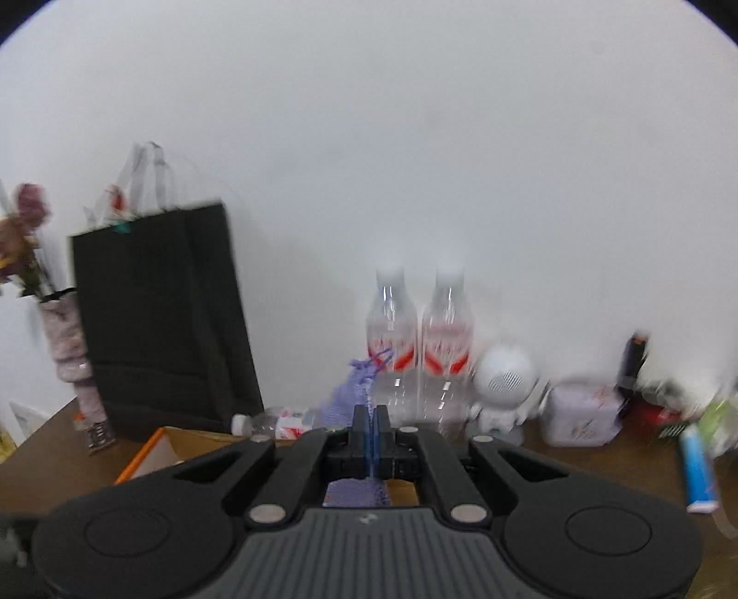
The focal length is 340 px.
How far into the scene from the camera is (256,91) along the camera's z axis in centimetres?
34.6

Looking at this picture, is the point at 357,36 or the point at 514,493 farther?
the point at 357,36

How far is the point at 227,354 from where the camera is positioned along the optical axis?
16.59 inches

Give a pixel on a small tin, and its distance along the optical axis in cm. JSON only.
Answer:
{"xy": [579, 415], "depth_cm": 38.1}

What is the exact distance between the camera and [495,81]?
314 mm

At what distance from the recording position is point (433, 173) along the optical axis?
14.56 inches

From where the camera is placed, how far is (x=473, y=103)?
330 millimetres

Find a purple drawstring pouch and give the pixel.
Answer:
[355, 392]

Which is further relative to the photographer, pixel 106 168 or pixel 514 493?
pixel 106 168

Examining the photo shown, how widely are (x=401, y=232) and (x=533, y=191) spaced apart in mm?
174

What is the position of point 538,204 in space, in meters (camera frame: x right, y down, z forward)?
(0.206, -0.156, 0.366)

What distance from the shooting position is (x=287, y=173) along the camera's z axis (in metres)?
0.386

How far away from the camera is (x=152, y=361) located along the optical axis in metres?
0.377

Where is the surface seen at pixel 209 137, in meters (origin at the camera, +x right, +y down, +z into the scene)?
(-0.219, -0.263, 0.373)

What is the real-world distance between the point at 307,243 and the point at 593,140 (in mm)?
401

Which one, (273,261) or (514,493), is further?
(273,261)

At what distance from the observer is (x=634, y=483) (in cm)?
30.5

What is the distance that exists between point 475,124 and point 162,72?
18.27 inches

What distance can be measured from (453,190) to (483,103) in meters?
0.120
